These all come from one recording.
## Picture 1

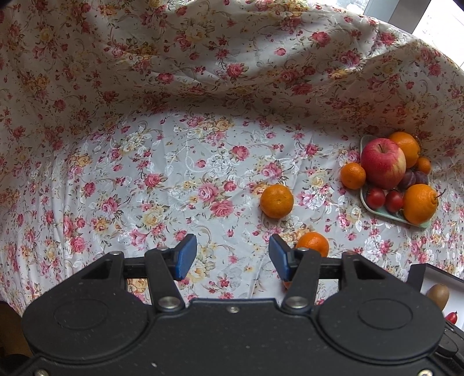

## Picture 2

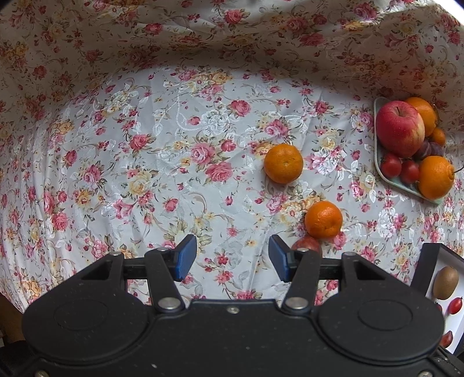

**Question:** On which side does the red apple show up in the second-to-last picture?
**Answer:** right

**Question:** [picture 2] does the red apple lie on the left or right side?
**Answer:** right

